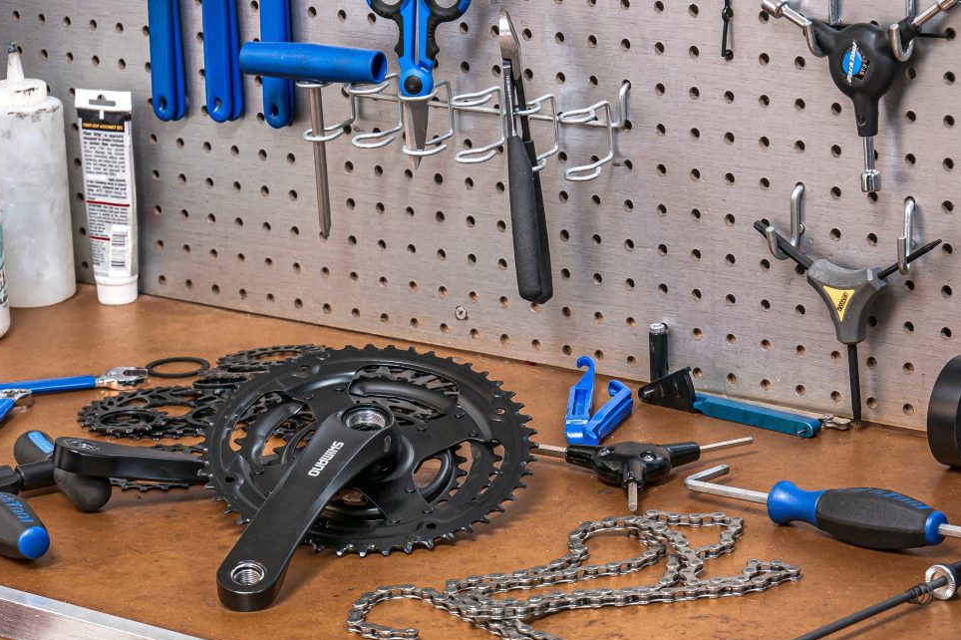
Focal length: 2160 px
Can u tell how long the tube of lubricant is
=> approximately 0.16 meters
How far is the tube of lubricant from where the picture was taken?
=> approximately 1.60 meters
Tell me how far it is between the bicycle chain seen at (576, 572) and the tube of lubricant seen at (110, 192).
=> approximately 0.55 meters
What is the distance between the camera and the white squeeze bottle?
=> approximately 1.59 meters
